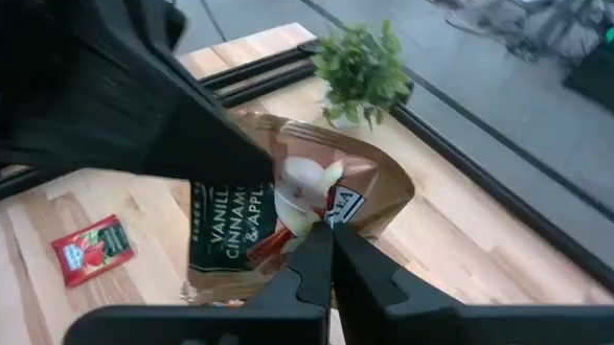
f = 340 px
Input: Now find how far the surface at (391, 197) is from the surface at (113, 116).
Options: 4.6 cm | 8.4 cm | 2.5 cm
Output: 8.4 cm
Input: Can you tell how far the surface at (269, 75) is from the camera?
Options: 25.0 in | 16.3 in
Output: 25.0 in
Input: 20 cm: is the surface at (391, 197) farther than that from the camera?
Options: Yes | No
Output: No
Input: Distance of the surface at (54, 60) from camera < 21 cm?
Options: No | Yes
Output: Yes
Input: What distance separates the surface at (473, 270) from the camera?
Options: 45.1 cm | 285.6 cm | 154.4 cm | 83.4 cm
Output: 45.1 cm
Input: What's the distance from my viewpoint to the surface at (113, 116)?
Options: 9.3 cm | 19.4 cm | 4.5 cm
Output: 9.3 cm
